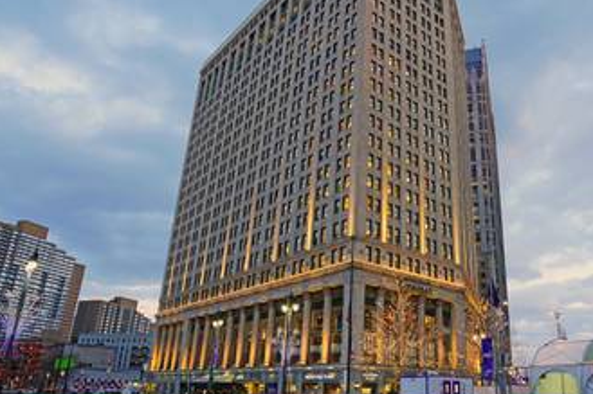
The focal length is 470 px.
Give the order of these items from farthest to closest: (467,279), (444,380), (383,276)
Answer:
1. (467,279)
2. (383,276)
3. (444,380)

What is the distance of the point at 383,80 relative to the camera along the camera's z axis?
67391mm

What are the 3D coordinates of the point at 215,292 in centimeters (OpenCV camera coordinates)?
(-1275, 1606, 8386)

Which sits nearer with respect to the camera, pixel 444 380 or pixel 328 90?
pixel 444 380

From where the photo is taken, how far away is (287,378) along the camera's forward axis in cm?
6041

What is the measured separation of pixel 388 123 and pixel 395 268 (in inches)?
814

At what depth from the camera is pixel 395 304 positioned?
5495cm

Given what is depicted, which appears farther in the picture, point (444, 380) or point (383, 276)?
point (383, 276)

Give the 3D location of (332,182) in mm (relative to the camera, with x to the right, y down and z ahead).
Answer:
(5222, -1949, 63478)

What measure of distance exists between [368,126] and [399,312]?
88.9ft

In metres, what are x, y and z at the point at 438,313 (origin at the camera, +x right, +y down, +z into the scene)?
(19.11, 15.58, 60.57)

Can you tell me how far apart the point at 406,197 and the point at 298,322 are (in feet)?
73.4

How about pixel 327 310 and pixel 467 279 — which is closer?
pixel 327 310

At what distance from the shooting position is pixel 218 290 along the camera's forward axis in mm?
82698

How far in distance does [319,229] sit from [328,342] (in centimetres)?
1456

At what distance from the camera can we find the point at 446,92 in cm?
7625

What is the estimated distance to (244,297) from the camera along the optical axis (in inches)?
2934

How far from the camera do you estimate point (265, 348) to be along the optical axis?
6830cm

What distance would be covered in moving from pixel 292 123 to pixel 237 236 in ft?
69.7

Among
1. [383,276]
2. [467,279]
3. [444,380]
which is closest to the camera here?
[444,380]

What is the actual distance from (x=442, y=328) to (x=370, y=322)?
1153 cm

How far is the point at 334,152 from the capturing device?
65.3 meters

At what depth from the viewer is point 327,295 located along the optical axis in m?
59.3
